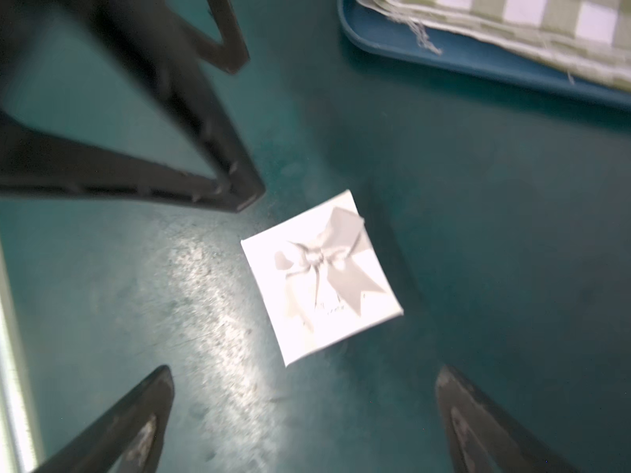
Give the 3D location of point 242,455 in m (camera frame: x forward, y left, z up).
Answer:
(0.180, 0.050, -0.139)

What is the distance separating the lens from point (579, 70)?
0.636ft

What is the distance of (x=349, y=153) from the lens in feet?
0.664

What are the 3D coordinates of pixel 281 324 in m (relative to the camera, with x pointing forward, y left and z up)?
(0.152, 0.020, -0.047)

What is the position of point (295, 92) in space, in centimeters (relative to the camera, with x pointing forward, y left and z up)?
(21.0, 1.7, 10.7)

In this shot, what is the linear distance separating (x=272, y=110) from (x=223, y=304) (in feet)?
0.475

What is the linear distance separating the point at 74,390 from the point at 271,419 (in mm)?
151

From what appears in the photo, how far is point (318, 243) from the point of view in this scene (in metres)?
0.156

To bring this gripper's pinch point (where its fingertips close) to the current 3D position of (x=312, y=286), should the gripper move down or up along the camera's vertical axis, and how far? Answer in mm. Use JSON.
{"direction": "up", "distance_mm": 22}

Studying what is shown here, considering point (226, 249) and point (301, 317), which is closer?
point (301, 317)

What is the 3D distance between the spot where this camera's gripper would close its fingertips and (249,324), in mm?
104

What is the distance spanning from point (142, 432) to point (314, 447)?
133mm

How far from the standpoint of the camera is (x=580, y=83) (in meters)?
0.196

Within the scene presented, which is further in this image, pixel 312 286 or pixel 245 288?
pixel 245 288

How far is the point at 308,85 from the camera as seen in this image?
21.0 centimetres

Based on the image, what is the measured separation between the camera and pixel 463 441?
84 millimetres

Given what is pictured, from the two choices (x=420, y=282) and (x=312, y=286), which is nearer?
(x=312, y=286)

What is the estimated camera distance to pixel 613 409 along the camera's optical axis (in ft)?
0.584

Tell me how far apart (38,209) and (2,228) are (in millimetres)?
35

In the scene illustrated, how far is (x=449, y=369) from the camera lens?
0.305 ft

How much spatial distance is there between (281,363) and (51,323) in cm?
18.4

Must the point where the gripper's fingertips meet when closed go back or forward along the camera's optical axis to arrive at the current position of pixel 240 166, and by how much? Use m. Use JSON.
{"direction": "back", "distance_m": 0.030}

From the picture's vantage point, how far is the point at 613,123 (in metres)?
0.199

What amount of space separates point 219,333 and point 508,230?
0.701 feet

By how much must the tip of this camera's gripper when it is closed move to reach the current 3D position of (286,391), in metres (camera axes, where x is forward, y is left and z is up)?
(0.088, 0.015, -0.051)
